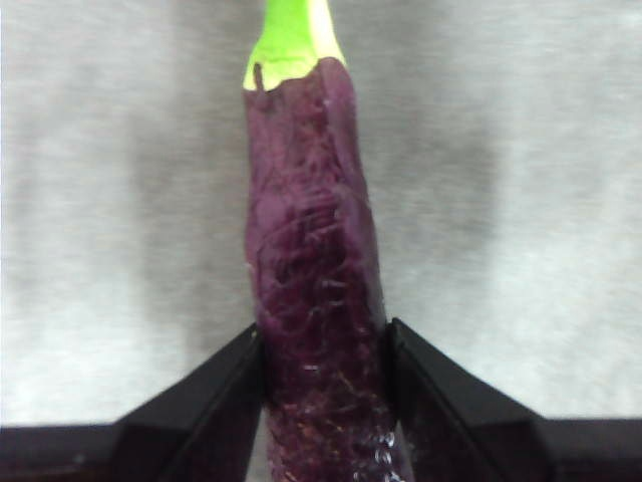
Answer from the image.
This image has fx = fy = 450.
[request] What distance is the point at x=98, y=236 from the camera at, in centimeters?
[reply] 13.8
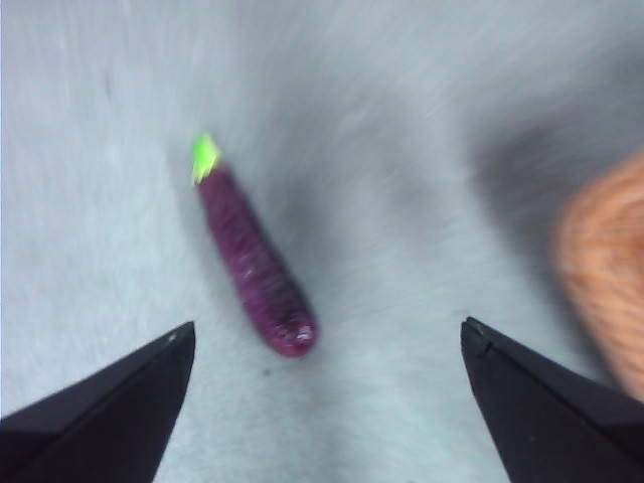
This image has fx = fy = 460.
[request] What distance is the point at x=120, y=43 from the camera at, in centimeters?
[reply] 38.0
